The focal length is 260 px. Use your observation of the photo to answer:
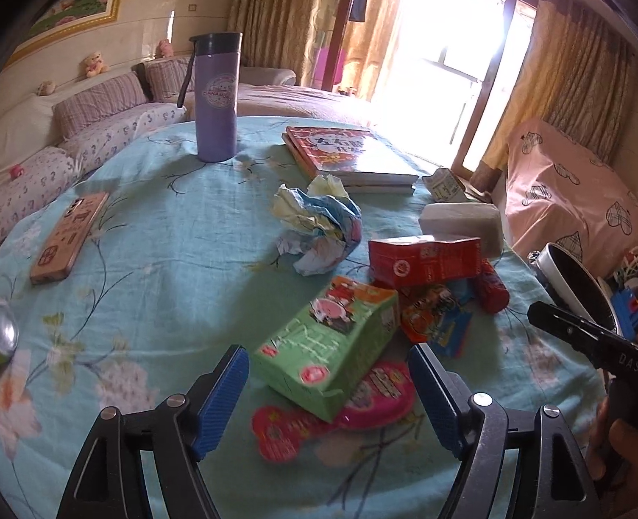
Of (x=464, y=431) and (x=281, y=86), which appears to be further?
(x=281, y=86)

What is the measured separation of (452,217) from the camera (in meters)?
0.22

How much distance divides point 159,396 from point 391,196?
33.2cm

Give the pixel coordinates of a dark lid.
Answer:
(218, 43)

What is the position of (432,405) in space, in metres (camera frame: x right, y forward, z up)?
(0.041, 0.077, -0.052)

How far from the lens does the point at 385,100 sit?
9.161ft

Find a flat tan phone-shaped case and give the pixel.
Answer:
(71, 239)

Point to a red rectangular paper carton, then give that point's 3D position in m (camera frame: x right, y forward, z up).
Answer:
[424,259], at (0.074, 0.176, 0.000)

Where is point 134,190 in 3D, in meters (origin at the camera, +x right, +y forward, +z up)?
(-0.238, 0.270, 0.093)

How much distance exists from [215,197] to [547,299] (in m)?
0.42

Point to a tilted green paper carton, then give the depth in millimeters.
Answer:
(329, 344), 130 millimeters

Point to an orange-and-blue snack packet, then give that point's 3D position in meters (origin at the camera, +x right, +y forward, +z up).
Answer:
[434, 323], at (0.083, 0.172, -0.045)

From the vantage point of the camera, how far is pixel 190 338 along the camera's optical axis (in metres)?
0.16

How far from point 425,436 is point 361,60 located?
11.890ft

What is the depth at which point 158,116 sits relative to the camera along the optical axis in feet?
3.50

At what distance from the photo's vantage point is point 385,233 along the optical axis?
0.27 m

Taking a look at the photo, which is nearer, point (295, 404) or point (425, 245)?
point (295, 404)

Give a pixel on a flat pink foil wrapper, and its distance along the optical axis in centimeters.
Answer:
[367, 405], 12.8 centimeters

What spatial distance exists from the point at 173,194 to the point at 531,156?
1764mm

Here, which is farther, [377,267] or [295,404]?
[377,267]

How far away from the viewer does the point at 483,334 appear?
191 mm

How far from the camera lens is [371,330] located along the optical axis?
14.3 cm

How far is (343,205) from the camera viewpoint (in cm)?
19.9
